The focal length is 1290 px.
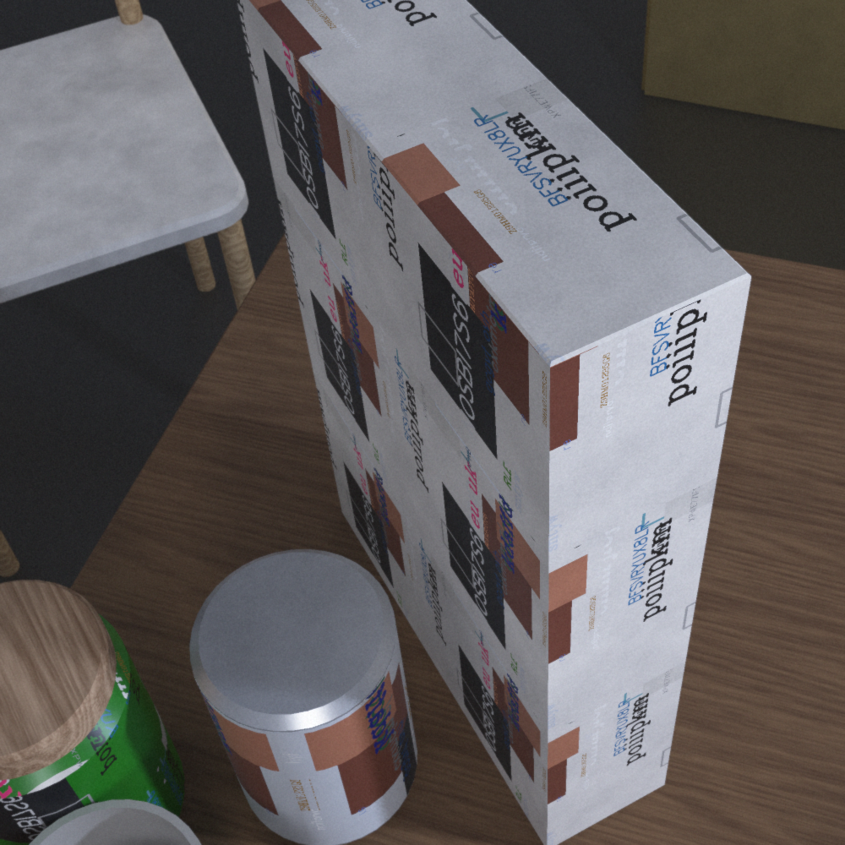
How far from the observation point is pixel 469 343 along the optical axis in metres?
0.338

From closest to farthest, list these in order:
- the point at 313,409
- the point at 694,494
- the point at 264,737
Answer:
the point at 694,494, the point at 264,737, the point at 313,409

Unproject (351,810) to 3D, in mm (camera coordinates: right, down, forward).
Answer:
(-27, 149, 494)

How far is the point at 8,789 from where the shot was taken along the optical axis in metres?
0.437

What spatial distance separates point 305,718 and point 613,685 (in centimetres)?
10.4

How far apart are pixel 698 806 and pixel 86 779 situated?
240 millimetres

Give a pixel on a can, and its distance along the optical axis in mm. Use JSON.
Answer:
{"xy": [308, 694], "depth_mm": 441}

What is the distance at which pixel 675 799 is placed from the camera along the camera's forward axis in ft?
1.710

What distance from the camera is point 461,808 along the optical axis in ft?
1.724

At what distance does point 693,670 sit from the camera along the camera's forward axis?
55.7 centimetres

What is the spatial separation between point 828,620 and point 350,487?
21.9 centimetres

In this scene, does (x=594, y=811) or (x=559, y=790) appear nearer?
(x=559, y=790)

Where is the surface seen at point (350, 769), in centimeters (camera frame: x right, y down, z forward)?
(-2.6, 12.6, 47.0)

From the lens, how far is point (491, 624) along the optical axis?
44.2 cm

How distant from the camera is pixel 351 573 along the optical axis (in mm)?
471

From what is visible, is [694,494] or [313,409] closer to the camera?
[694,494]

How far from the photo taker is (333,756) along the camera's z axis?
45.7 cm

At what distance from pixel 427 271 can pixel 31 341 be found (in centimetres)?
166.2
